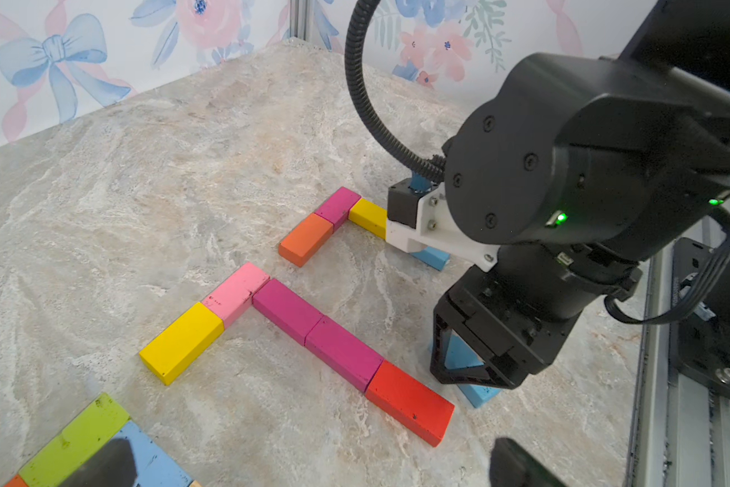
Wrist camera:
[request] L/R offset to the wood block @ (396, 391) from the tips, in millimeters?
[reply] right: 63 millimeters
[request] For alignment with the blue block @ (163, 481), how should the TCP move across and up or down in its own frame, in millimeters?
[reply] left: 94 millimeters, down: 143 millimeters
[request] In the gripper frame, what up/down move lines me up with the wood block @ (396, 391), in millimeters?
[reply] down: 135 millimeters
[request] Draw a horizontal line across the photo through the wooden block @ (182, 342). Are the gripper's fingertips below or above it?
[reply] below
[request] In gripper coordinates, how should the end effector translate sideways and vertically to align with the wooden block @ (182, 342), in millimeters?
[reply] left: 104 millimeters, down: 114 millimeters
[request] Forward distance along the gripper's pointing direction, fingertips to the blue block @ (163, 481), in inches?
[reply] about 3.2 inches
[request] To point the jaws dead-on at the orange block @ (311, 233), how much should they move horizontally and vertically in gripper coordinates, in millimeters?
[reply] left: 2 millimeters, down: 83 millimeters
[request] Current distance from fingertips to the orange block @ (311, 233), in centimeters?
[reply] about 30.1 centimeters
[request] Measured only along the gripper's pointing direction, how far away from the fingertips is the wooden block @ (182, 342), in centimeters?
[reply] about 16.9 centimeters
